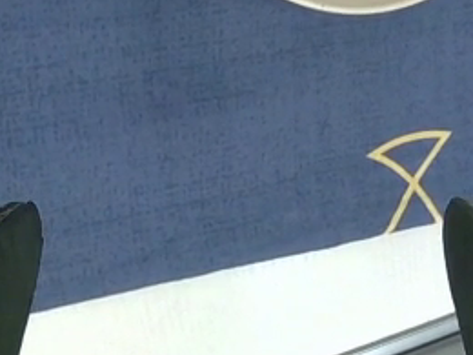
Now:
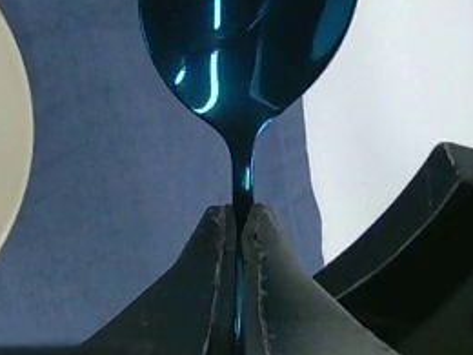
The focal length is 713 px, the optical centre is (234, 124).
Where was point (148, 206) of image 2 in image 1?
out of view
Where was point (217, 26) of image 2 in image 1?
out of view
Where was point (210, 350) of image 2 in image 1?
on the gripper
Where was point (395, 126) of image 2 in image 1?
out of view
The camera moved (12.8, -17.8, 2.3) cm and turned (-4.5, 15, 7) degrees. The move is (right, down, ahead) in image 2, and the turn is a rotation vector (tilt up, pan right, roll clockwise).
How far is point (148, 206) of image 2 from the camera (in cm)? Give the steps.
Same point in image 1: out of view, so can't triangulate
Depth by eye ≈ 39.4 cm
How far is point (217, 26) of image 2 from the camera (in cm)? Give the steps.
Same point in image 1: out of view, so can't triangulate
Depth by eye ≈ 13.0 cm
